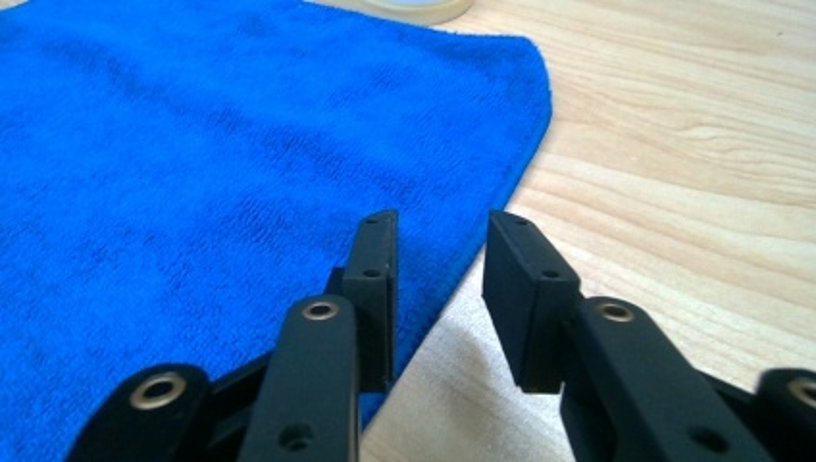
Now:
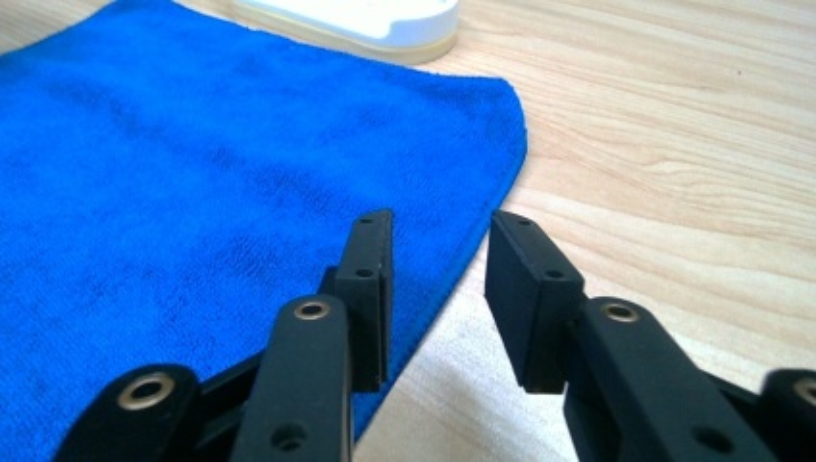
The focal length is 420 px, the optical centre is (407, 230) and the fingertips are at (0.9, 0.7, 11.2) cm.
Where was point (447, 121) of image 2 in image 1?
[466, 82]
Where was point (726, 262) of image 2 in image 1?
[768, 232]
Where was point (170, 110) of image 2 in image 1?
[172, 69]
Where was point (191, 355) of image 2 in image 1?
[196, 324]
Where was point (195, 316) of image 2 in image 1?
[200, 284]
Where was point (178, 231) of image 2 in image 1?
[181, 195]
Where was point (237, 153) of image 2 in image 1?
[243, 113]
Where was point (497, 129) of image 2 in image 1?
[520, 91]
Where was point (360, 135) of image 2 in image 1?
[373, 97]
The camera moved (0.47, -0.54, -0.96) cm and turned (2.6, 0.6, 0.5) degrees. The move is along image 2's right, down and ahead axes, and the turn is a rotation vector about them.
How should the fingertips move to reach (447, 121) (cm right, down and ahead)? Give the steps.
Match in image 1: (466, 82)
Lens distortion: small
Corrected for the turn = (466, 82) rotated by (-2.6, -0.6, -0.5) degrees = (459, 103)
Shift in y = 103 - 121 = -18 px
Pixels from centre = 103 - 230 = -127 px
Depth = (focal length * move down - pixels from centre * move ahead) / shift = (420 * (-0.54) - (-127) * (-0.96)) / (-18) = (-226.8 - 121.92) / (-18) = -348.72 / (-18) = 19.4 cm
Right of the camera = (x - centre x) * depth / focal length = (447 - 407) * 19.4 / 420 = 1.8 cm
Down from the camera = (y - centre y) * depth / focal length = (121 - 230) * 19.4 / 420 = -5.0 cm
Offset = (right, down, depth) - fingertips = (1.8, -5.0, 19.4) - (0.9, 0.7, 11.2) = (0.9, -5.7, 8.2) cm
Between the fingers? no
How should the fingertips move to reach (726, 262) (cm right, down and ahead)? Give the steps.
Match in image 1: (768, 232)
Lens distortion: small
Corrected for the turn = (768, 232) rotated by (-2.6, -0.6, -0.5) degrees = (761, 248)
Shift in x = 761 - 726 = 35 px
Pixels from centre = 761 - 407 = 354 px
Depth = (focal length * move right - pixels from centre * move ahead) / shift = (420 * 0.47 - 354 * (-0.96)) / 35 = (197.4 - (-339.84)) / 35 = 537.24 / 35 = 15.3 cm
Right of the camera ~ 11.8 cm
Down from the camera ~ 1.2 cm
Offset = (right, down, depth) - fingertips = (11.8, 1.2, 15.3) - (0.9, 0.7, 11.2) = (10.9, 0.5, 4.1) cm
Between the fingers? no
